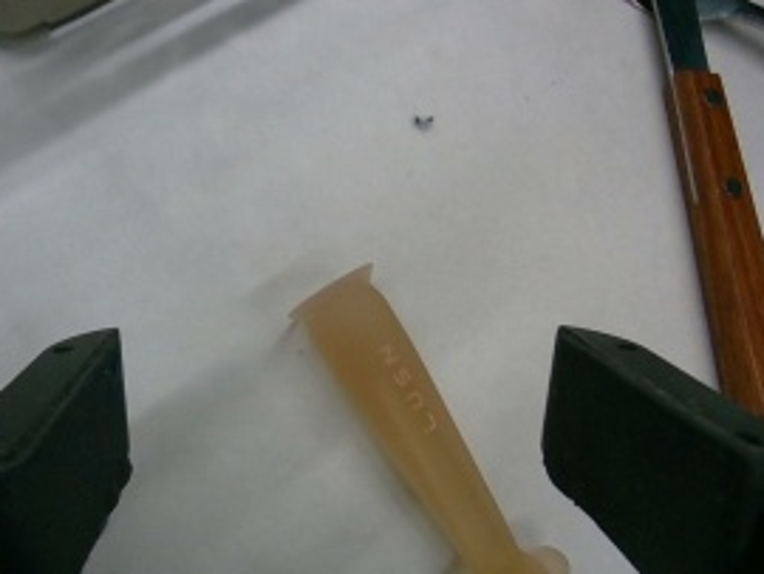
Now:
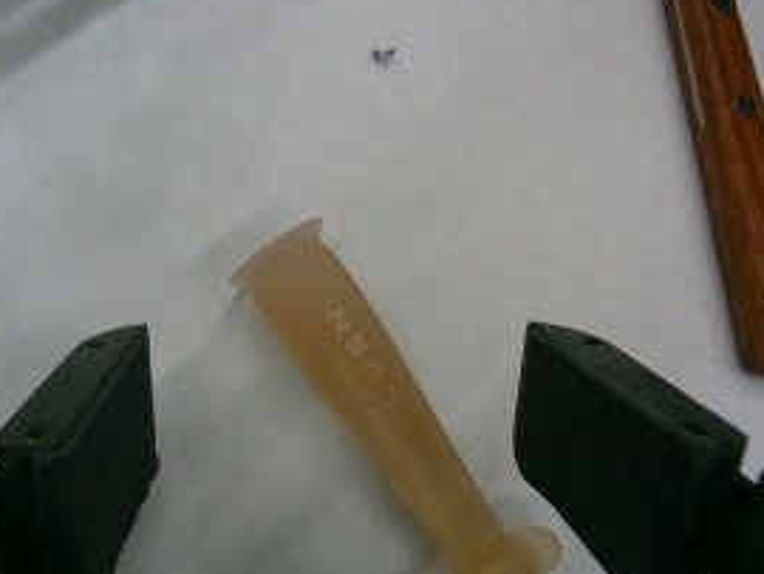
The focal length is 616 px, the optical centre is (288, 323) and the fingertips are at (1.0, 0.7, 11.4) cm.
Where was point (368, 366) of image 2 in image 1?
[411, 395]
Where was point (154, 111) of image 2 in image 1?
[221, 158]
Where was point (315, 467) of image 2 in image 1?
[350, 484]
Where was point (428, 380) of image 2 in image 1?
[458, 410]
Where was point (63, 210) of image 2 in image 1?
[138, 241]
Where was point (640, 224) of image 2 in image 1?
[640, 284]
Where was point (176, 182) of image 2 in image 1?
[239, 222]
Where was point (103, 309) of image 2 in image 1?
[170, 331]
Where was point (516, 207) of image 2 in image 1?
[534, 263]
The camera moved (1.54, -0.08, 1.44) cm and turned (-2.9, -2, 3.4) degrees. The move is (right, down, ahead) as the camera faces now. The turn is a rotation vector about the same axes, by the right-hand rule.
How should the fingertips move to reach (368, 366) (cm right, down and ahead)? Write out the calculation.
In image 1: (411, 395)
Lens distortion: small
With the camera's turn undone = (411, 395) rotated by (2.9, 2, -3.4) degrees = (436, 356)
Disparity in x = 436 - 368 = 68 px
Pixels from centre = 436 - 288 = 148 px
Depth = (focal length × move right - pixels from centre × move ahead) / disparity = (616 × 1.54 - 148 × 1.44) / 68 = (948.64 - 213.12) / 68 = 735.52 / 68 = 10.8 cm
Right of the camera = (x - centre x) × depth / focal length = (368 - 288) × 10.8 / 616 = 1.4 cm
Down from the camera = (y - centre y) × depth / focal length = (366 - 323) × 10.8 / 616 = 0.8 cm
From the fingertips = (right, down, depth) - fingertips = (1.4, 0.8, 10.8) - (1.0, 0.7, 11.4) = (0.4, 0.1, -0.6) cm
If I closed now, would that point be between the fingertips? yes
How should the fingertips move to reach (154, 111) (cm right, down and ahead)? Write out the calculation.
In image 1: (221, 158)
Lens distortion: small
With the camera's turn undone = (221, 158) rotated by (2.9, 2, -3.4) degrees = (231, 128)
Disparity in x = 231 - 154 = 77 px
Pixels from centre = 231 - 288 = -57 px
Depth = (focal length × move right - pixels from centre × move ahead) / disparity = (616 × 1.54 - (-57) × 1.44) / 77 = (948.64 - (-82.08)) / 77 = 1030.72 / 77 = 13.4 cm
Right of the camera = (x - centre x) × depth / focal length = (154 - 288) × 13.4 / 616 = -2.9 cm
Down from the camera = (y - centre y) × depth / focal length = (111 - 323) × 13.4 / 616 = -4.6 cm
From the fingertips = (right, down, depth) - fingertips = (-2.9, -4.6, 13.4) - (1.0, 0.7, 11.4) = (-3.9, -5.3, 2.0) cm
If I closed now, would that point be between the fingertips? no
